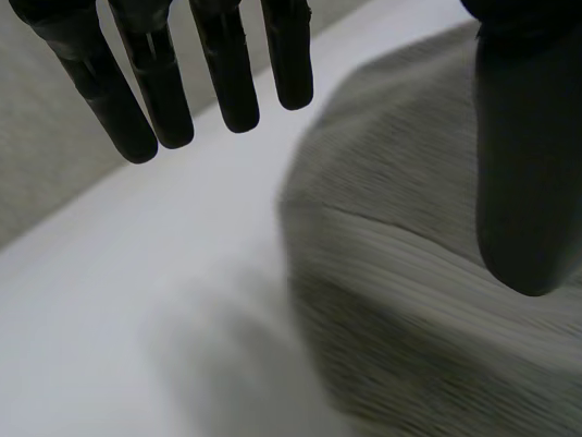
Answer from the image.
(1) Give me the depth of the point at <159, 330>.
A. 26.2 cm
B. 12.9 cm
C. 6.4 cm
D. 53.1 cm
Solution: A
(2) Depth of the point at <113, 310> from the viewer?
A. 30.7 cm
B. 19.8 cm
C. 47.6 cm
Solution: A
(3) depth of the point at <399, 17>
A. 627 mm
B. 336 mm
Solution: A
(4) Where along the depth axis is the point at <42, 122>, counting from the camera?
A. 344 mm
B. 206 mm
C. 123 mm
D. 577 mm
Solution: D
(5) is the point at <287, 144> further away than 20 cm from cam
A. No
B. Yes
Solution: B
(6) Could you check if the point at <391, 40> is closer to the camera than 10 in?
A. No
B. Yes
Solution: A
